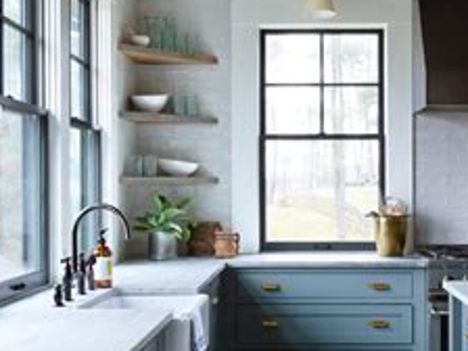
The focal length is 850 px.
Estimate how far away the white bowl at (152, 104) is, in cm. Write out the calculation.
Edge pixels: (128, 101), (170, 101)
Physical size: about 26.9 cm
Size in the image = 170 - 128 = 42 px
Distance = focal length * physical size / size in the image = 850 * 26.9 / 42 = 544.4 cm
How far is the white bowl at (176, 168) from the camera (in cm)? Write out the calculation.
Edge pixels: (158, 165), (199, 170)
Physical size: about 28.0 cm
Size in the image = sqrt((199 - 158)^2 + (170 - 165)^2) = 41 px
Distance = focal length * physical size / size in the image = 850 * 28.0 / 41 = 580.5 cm
